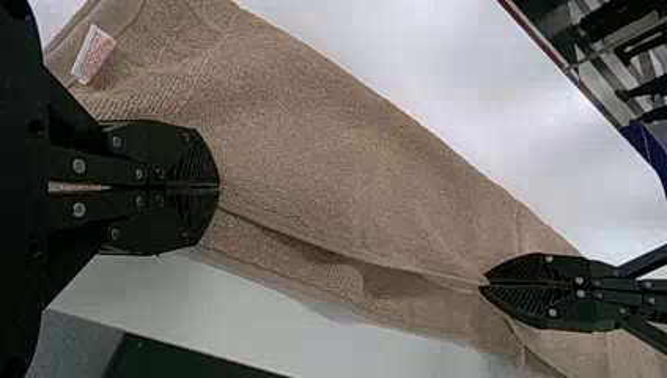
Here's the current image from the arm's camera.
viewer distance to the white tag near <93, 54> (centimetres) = 17.8
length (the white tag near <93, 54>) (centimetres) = 2.9
